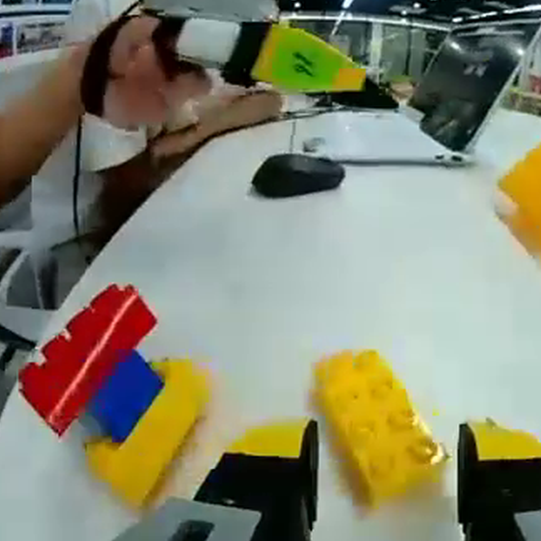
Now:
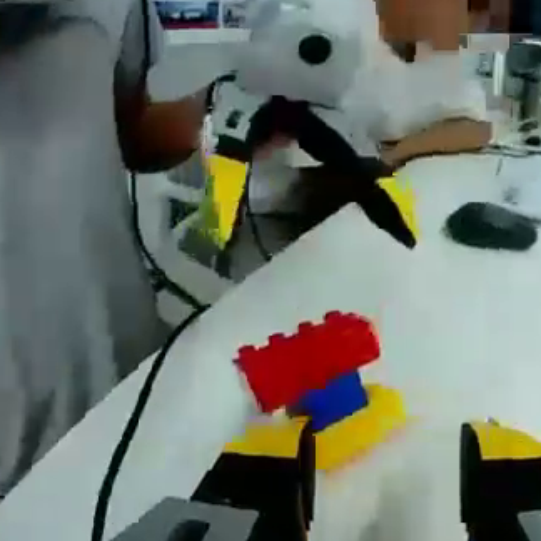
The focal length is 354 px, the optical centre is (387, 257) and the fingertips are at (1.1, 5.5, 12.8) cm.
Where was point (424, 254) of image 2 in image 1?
[236, 217]
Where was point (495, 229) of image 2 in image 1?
[299, 174]
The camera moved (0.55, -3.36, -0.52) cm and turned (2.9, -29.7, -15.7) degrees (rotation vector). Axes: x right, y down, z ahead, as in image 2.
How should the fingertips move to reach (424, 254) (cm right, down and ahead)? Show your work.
Match in image 1: (236, 217)
Lens distortion: too large to triangulate
Estimated depth ≈ 33.8 cm
Right of the camera = (x − centre x) × depth / focal length = (424 − 387) × 33.8 / 354 = 3.5 cm
Down from the camera = (y − centre y) × depth / focal length = (254 − 257) × 33.8 / 354 = -0.3 cm
Offset = (right, down, depth) − fingertips = (3.5, -0.3, 33.8) − (1.1, 5.5, 12.8) = (2.4, -5.8, 21.0) cm
Between the fingers? no
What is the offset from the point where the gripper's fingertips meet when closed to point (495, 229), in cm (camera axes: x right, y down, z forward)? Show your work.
Match in image 1: (299, 174)
Lens distortion: too large to triangulate
Estimated depth ≈ 34.8 cm
Right of the camera ≈ 11.0 cm
Down from the camera ≈ -2.8 cm
Offset = (right, down, depth) − fingertips = (11.0, -2.8, 34.8) − (1.1, 5.5, 12.8) = (9.9, -8.3, 22.0) cm
Between the fingers? no
